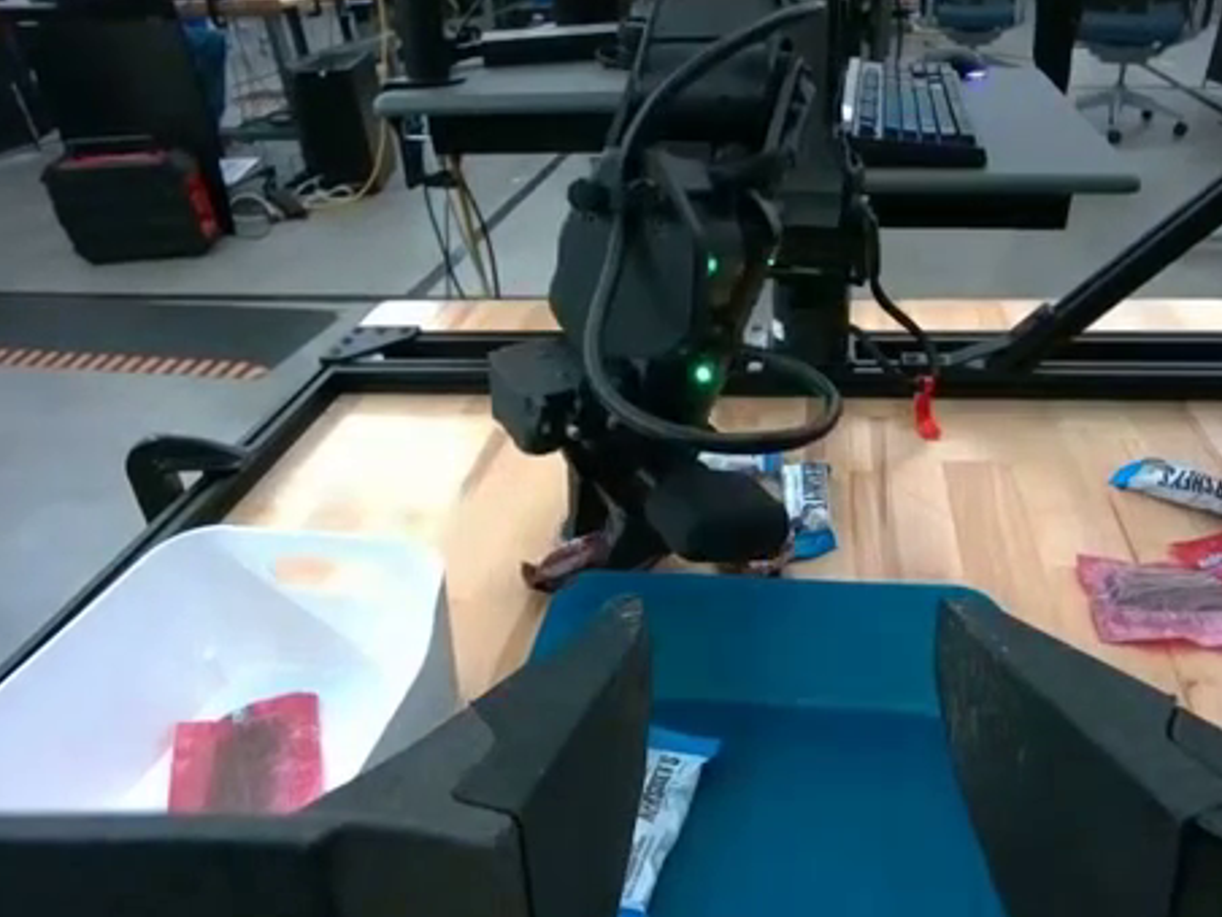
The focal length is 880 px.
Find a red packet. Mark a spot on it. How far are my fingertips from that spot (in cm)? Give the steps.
Where the fingertips would meet: at (797, 632), depth ≈ 11.0 cm
Red packet: at (250, 756), depth ≈ 37.5 cm
Forward = object depth − fingertip depth = 37.5 − 11.0 = 26.5 cm
Right of the fingertips ≈ -21.1 cm
Down from the fingertips ≈ 10.0 cm
Distance = √(forward² + right² + down²) = √(26.5² + (-21.1)² + 10.0²) = 35.3 cm
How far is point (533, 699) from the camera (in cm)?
7.6
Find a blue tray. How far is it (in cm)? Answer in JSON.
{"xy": [825, 864], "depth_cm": 33.2}
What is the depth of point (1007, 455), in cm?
56.4
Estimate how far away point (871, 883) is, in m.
0.324
